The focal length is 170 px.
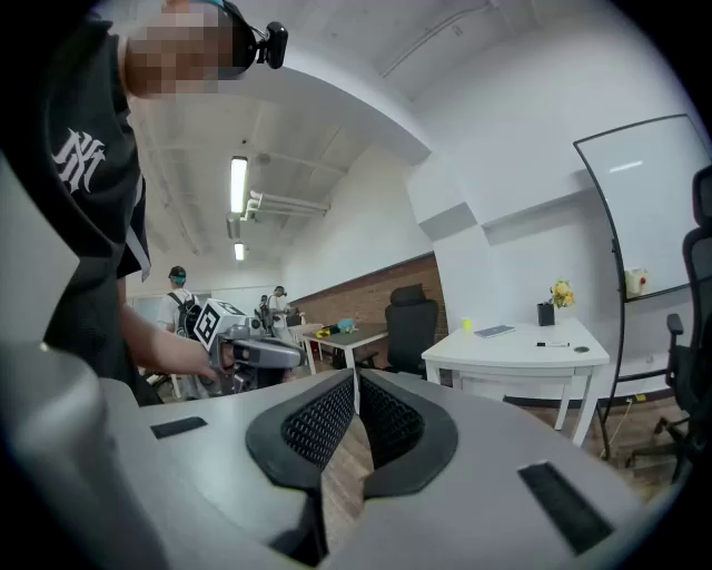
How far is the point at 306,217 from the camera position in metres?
3.281

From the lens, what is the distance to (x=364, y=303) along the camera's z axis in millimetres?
2345

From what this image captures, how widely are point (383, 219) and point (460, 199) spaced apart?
3.083 feet

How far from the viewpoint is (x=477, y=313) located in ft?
3.474

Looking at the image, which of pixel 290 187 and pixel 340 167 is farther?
pixel 290 187

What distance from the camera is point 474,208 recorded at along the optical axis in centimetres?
100.3

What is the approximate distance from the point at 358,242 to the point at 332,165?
121.8 cm

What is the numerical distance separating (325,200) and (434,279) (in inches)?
90.02

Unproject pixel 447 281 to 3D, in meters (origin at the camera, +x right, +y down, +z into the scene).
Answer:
(0.714, -0.034, 1.239)

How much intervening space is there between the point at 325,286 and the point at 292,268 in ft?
5.956

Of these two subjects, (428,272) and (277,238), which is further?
(277,238)

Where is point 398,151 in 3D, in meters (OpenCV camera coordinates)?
(0.312, -1.020, 1.062)

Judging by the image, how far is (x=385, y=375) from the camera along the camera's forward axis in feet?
0.318

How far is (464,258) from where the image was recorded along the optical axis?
1.119 meters

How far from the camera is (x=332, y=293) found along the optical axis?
2979mm

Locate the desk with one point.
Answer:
[516, 347]

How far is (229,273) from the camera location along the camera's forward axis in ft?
13.187

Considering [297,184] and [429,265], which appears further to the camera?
[297,184]
